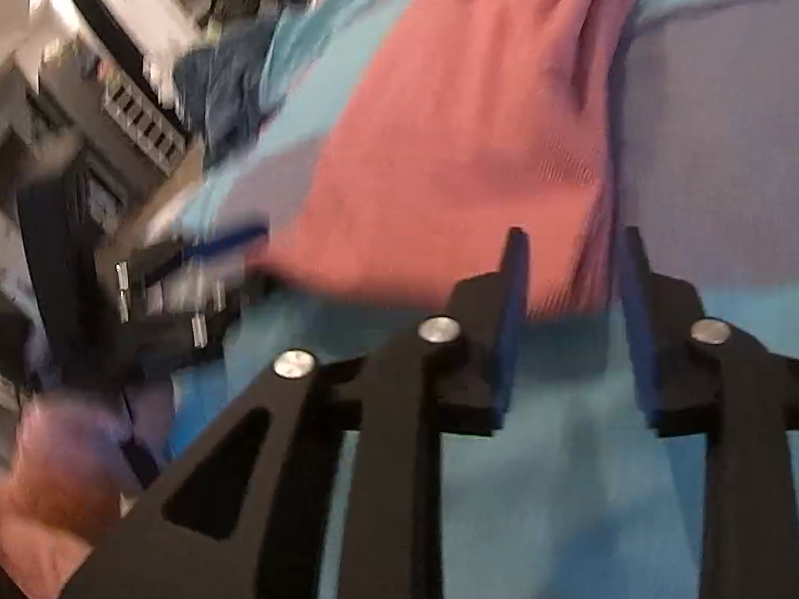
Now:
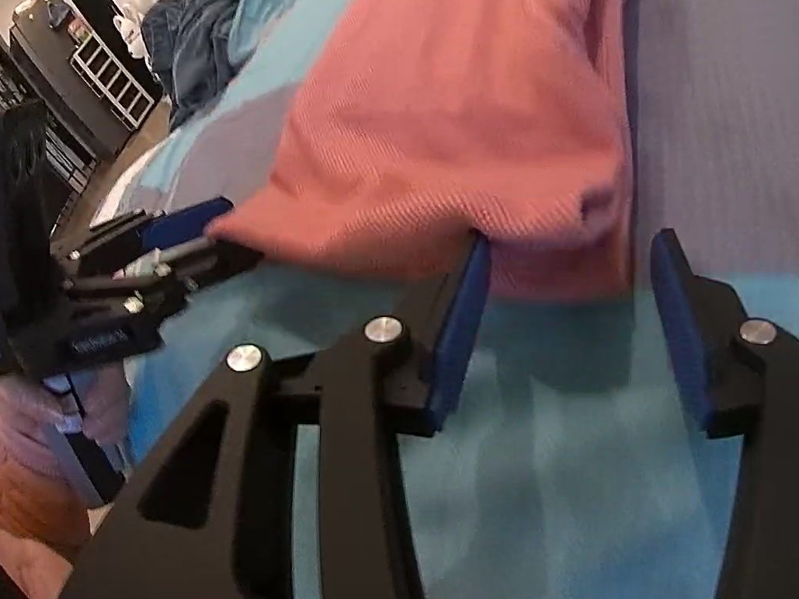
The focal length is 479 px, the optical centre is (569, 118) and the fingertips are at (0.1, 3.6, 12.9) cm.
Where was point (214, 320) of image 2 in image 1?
[255, 341]
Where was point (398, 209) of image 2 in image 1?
[414, 245]
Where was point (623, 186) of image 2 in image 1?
[603, 218]
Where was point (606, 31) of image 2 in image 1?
[593, 81]
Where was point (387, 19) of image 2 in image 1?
[406, 71]
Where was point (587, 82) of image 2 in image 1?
[575, 129]
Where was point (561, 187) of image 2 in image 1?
[550, 222]
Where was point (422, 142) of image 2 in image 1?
[435, 185]
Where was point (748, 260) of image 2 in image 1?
[703, 278]
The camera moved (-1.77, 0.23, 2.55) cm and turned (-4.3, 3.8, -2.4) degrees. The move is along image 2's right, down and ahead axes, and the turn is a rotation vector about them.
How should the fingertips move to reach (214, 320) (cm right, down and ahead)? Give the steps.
Same point in image 1: (255, 341)
Lens distortion: too large to triangulate
Estimated depth ≈ 18.1 cm
Right of the camera ≈ -18.5 cm
Down from the camera ≈ 10.5 cm
Offset = (right, down, depth) - fingertips = (-18.5, 10.5, 18.1) - (0.1, 3.6, 12.9) = (-18.6, 6.9, 5.2) cm
Would the fingertips close on that exact spot? no
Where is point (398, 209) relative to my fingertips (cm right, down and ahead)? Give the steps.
Same point in image 1: (414, 245)
Lens distortion: too large to triangulate
Estimated depth ≈ 12.9 cm
Right of the camera ≈ -4.9 cm
Down from the camera ≈ 2.6 cm
Offset = (right, down, depth) - fingertips = (-4.9, 2.6, 12.9) - (0.1, 3.6, 12.9) = (-5.0, -1.0, 0.0) cm
Would the fingertips close on that exact spot? maybe
